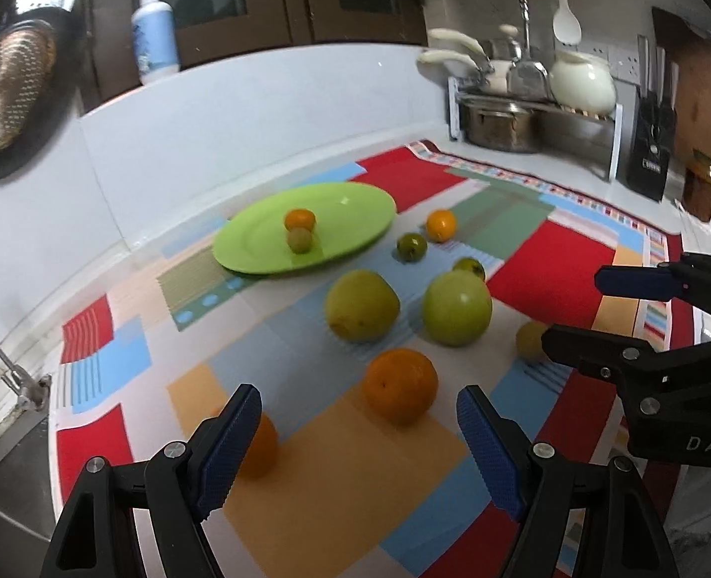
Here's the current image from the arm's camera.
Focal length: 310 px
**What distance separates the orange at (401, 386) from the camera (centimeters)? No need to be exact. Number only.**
15

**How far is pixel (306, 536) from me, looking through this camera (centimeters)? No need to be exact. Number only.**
11

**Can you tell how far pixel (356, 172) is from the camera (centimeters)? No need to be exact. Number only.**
49

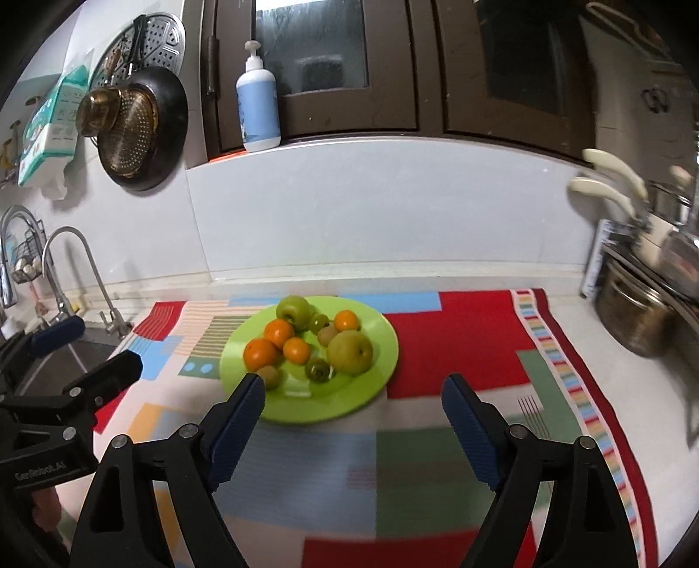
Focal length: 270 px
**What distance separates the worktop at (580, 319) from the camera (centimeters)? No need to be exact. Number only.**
34

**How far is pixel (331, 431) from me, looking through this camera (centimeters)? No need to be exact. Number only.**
24

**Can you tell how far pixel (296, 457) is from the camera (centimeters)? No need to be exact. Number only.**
21

